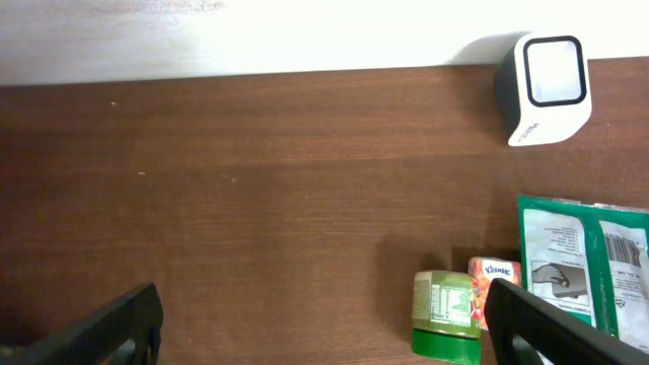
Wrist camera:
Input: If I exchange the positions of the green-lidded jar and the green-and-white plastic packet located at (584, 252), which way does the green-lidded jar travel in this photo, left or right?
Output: right
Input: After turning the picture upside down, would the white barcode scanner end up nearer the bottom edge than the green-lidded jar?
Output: yes
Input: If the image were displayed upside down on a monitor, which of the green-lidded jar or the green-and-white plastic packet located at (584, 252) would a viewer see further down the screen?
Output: the green-and-white plastic packet
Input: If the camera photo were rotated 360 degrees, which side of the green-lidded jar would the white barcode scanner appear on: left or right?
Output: right
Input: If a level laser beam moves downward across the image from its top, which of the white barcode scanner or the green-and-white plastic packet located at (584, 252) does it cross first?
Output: the white barcode scanner
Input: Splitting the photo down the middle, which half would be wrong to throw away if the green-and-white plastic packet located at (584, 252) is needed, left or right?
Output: right
